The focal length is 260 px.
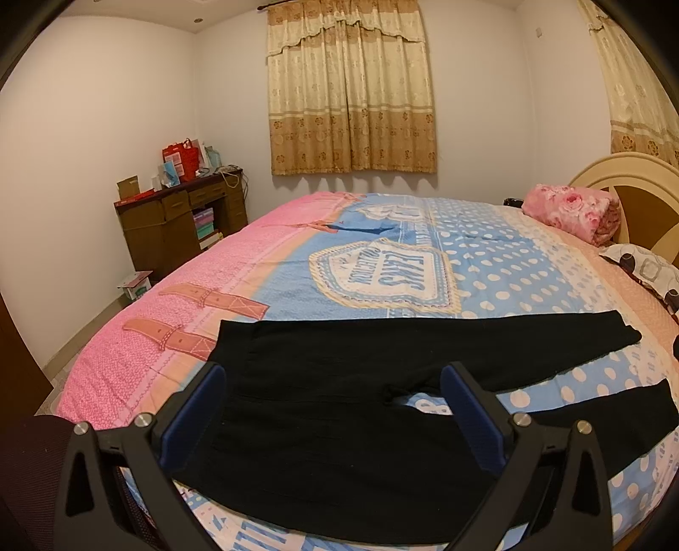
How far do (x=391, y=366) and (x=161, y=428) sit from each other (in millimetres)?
298

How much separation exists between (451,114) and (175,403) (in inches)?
96.89

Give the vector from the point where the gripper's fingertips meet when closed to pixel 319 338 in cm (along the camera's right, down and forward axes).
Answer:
(-1.8, 3.6, 24.7)

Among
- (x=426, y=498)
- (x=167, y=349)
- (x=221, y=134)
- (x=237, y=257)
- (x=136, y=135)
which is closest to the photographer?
(x=426, y=498)

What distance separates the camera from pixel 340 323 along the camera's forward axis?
40.5 cm

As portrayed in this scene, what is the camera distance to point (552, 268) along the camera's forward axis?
1.784 feet

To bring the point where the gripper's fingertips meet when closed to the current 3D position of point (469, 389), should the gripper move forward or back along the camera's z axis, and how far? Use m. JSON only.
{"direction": "back", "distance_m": 0.046}

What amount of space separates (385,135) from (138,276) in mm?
2296

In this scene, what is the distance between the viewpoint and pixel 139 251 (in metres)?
1.605

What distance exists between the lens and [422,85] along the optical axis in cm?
156.9

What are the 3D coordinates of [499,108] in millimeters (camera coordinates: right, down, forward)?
(1466, -1585, 1483)

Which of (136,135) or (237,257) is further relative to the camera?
(136,135)

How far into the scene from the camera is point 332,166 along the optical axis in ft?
6.878

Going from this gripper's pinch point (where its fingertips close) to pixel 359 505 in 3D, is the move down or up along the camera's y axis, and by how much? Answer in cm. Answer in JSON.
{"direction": "down", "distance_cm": 15.8}

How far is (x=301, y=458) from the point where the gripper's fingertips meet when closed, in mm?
155

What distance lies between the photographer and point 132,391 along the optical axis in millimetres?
280

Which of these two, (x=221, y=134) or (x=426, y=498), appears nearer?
(x=426, y=498)

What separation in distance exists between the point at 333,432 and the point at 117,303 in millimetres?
2173

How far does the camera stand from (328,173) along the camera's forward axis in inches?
86.57

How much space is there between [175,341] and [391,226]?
72.1 centimetres

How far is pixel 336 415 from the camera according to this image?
252mm

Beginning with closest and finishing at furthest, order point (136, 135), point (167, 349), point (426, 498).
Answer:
1. point (426, 498)
2. point (167, 349)
3. point (136, 135)

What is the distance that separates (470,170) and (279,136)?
5.676 feet

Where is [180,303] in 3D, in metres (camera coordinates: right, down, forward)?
(-0.292, 0.027, 0.444)

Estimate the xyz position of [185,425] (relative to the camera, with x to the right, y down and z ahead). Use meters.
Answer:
(-0.050, 0.047, 0.070)

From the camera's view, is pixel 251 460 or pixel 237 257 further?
pixel 237 257

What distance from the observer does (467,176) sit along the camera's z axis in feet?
6.259
